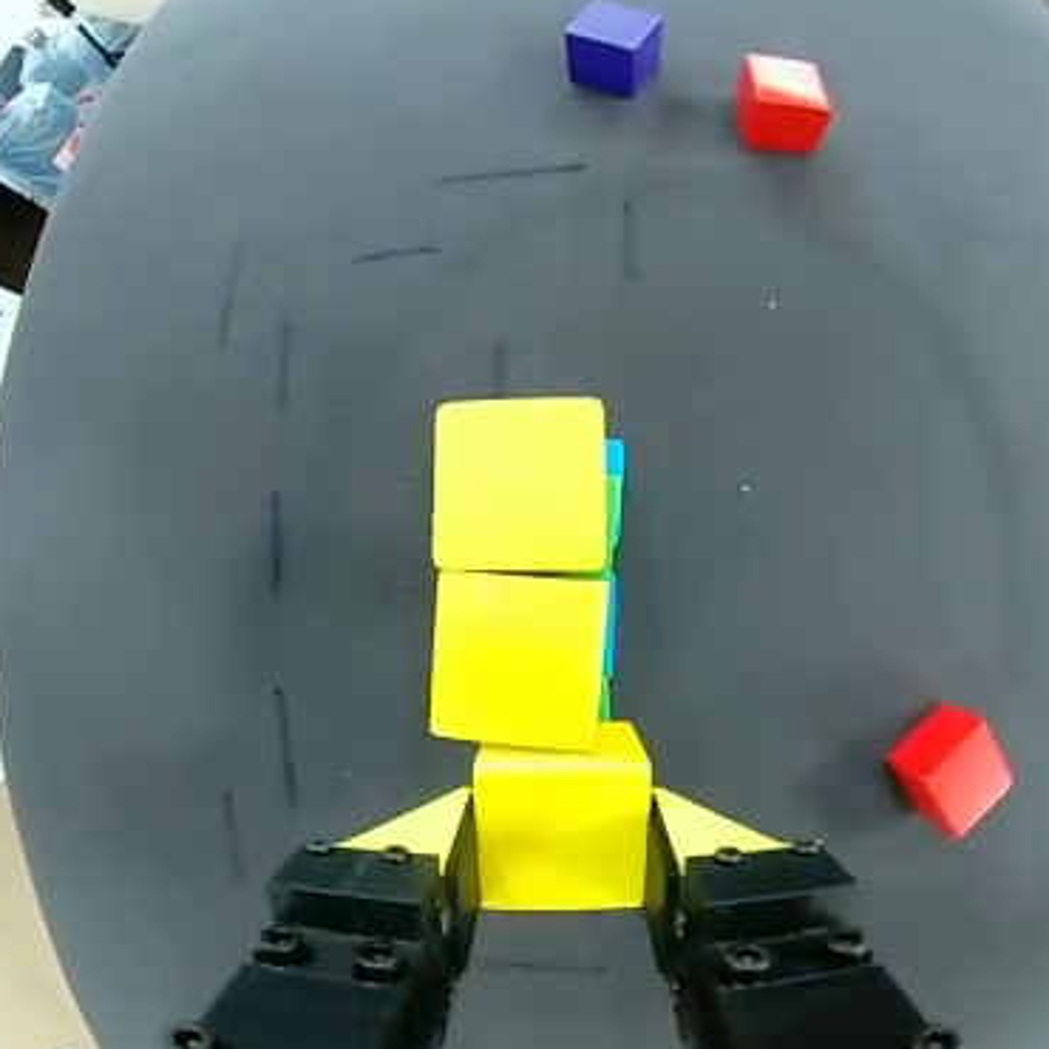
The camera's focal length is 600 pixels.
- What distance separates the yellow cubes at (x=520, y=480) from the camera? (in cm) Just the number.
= 10.2
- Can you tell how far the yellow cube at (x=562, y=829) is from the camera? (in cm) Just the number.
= 10.1
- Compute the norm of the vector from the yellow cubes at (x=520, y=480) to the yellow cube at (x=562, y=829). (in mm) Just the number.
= 63
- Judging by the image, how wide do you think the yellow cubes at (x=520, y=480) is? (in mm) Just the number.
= 30
